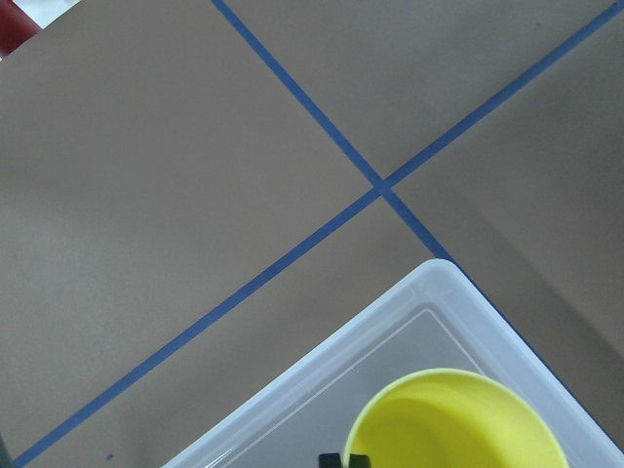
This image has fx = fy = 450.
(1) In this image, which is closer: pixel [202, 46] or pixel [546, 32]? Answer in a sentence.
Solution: Between pixel [202, 46] and pixel [546, 32], the one that comes first in depth is pixel [546, 32].
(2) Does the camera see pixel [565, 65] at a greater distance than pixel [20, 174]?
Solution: no
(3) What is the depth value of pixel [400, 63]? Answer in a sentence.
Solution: The camera sees pixel [400, 63] at a depth of 16.5 in.
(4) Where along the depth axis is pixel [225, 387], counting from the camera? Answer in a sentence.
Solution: From the viewpoint of this photo, pixel [225, 387] is 14.5 in away.
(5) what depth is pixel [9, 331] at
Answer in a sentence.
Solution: From where the picture was taken, pixel [9, 331] is about 16.4 in away.
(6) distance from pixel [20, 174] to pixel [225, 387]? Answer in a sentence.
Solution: In the real scene, pixel [20, 174] and pixel [225, 387] are separated by 12.2 in, point to point.
